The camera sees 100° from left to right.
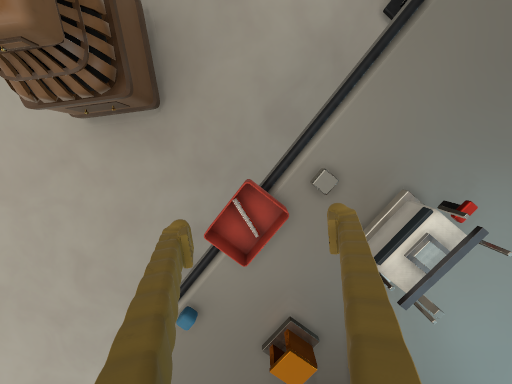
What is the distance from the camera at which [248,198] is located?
0.506 metres

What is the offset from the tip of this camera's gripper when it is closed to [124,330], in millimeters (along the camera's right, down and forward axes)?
(-57, 17, -143)

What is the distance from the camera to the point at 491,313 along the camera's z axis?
1.814 ft

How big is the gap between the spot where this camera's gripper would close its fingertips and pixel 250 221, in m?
0.272

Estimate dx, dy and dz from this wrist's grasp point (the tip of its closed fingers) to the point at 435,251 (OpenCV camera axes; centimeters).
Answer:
(33.1, 7.1, 17.1)

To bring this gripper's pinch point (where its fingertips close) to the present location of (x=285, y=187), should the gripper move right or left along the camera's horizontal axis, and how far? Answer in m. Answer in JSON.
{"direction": "right", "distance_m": 0.065}

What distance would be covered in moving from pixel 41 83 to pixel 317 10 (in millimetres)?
1356

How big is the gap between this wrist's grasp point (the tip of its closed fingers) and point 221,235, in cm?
31.4

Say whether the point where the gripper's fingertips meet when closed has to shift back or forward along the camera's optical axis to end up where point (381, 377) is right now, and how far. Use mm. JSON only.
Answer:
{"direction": "back", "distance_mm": 171}

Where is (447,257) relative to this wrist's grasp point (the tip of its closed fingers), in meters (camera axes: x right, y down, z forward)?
(0.328, 0.074, 0.142)

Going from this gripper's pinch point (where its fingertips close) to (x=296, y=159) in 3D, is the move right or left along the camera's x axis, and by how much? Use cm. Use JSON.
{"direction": "right", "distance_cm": 9.0}

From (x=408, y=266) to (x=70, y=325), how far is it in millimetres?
2197

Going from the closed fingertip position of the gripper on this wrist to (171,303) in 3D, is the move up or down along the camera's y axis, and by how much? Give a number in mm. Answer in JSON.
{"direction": "down", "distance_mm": 22}

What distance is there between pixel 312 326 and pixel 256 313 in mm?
153

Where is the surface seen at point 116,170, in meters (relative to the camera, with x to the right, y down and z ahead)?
(-0.882, -0.136, 1.363)

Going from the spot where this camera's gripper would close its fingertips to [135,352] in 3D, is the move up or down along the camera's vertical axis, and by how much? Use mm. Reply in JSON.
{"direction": "down", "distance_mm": 18}

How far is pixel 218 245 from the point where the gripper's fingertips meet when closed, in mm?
279

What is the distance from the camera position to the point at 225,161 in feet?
4.393

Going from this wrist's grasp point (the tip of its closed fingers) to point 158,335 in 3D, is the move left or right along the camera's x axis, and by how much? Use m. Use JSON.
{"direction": "left", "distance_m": 0.042}

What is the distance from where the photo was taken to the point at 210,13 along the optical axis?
118.8 centimetres
